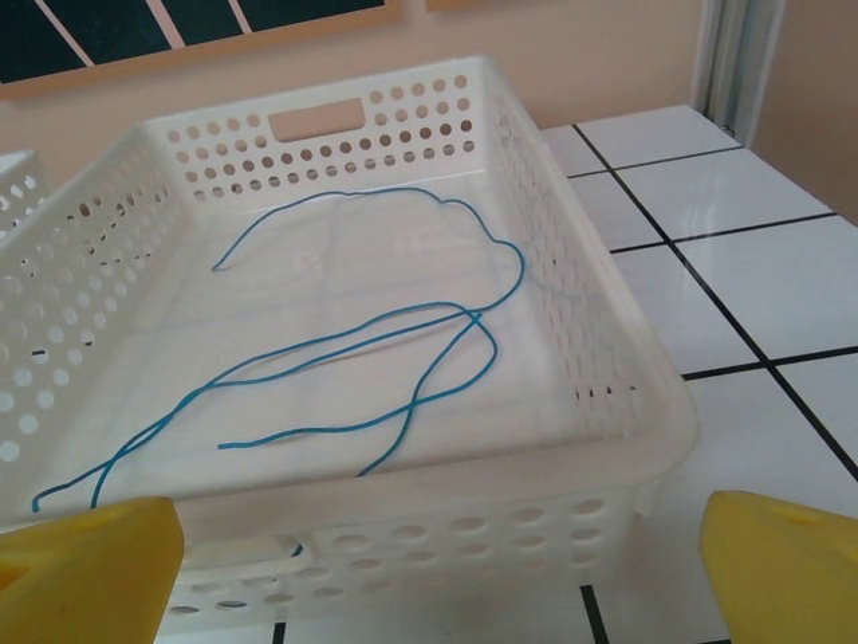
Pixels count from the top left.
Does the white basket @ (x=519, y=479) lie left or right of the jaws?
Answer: right
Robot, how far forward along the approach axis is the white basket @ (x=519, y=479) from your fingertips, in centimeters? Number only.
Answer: 1.5
